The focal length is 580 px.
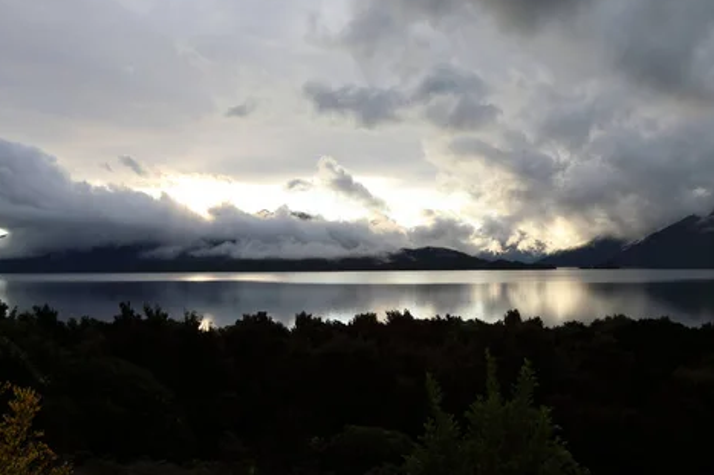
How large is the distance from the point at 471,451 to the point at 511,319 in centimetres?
1473

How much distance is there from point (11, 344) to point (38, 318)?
223 inches

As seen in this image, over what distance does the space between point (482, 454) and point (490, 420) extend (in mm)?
317

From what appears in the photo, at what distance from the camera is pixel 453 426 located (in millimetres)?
5309

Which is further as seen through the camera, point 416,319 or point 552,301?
point 552,301

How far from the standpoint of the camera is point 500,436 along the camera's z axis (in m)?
5.37

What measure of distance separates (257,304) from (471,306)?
2381 centimetres

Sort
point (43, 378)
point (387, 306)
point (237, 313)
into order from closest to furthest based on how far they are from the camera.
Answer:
1. point (43, 378)
2. point (237, 313)
3. point (387, 306)

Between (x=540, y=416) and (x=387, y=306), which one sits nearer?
(x=540, y=416)

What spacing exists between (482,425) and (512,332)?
33.6 feet

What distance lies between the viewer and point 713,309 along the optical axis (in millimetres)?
54642

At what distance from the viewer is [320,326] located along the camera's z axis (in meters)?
17.6

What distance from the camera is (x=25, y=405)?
4.99m

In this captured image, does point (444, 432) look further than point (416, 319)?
No

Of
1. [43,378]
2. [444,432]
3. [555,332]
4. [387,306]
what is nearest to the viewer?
[444,432]

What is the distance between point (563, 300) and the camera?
71.0 m

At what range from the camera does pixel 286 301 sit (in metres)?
72.8

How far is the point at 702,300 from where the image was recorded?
68.0 meters

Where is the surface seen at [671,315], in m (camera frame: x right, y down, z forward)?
(25.63, 6.44, 48.85)

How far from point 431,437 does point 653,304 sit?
63.6 meters

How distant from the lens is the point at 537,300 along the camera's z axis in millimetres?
72610

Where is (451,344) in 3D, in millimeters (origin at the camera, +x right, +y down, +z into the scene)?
(2434, 2780, 15052)

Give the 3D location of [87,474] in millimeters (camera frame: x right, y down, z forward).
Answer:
(-3488, 3078, 7199)
